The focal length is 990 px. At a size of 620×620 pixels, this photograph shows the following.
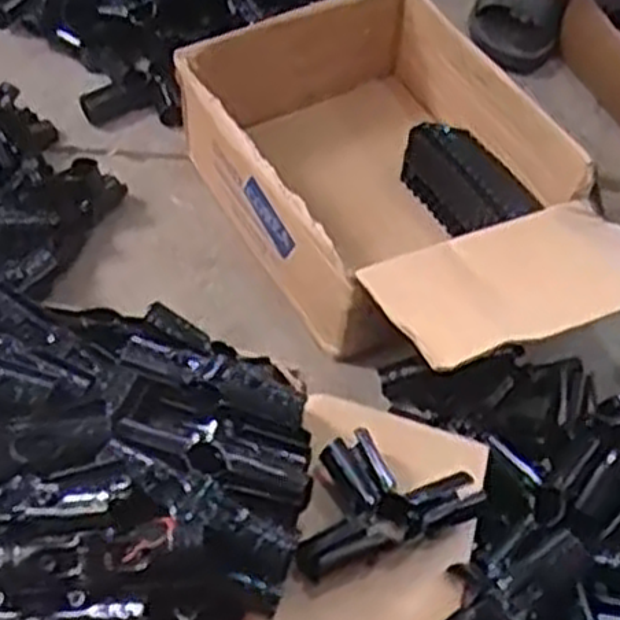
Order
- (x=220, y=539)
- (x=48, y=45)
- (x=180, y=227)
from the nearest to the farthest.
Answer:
(x=220, y=539) < (x=180, y=227) < (x=48, y=45)

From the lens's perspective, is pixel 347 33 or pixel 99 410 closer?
pixel 99 410

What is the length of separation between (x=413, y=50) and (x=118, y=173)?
0.349 metres

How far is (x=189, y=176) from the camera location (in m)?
1.060

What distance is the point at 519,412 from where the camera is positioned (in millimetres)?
884

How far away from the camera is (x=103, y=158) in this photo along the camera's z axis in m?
1.055

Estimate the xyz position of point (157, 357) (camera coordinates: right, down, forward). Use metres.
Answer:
(-0.107, 0.033, 0.694)

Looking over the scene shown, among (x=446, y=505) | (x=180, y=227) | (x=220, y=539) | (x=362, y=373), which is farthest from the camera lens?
(x=180, y=227)

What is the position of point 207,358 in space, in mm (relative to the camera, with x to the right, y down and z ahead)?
(-72, 34, 696)

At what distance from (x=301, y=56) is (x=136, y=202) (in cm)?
23.5

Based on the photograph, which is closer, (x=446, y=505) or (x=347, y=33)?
(x=446, y=505)

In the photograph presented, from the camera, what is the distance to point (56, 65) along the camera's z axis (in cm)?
113.4

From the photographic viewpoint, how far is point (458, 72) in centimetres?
105.9

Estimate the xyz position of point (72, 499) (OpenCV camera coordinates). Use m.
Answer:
(-0.139, 0.111, 0.580)

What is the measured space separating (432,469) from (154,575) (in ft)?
0.704

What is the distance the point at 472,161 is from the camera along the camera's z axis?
1.033 m

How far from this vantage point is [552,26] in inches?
47.14

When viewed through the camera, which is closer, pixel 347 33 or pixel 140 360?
pixel 140 360

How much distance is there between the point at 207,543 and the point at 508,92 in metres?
0.620

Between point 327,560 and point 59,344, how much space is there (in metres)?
0.243

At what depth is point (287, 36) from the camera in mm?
1026

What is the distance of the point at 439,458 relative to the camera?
70.6 centimetres

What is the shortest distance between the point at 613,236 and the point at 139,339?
0.411m
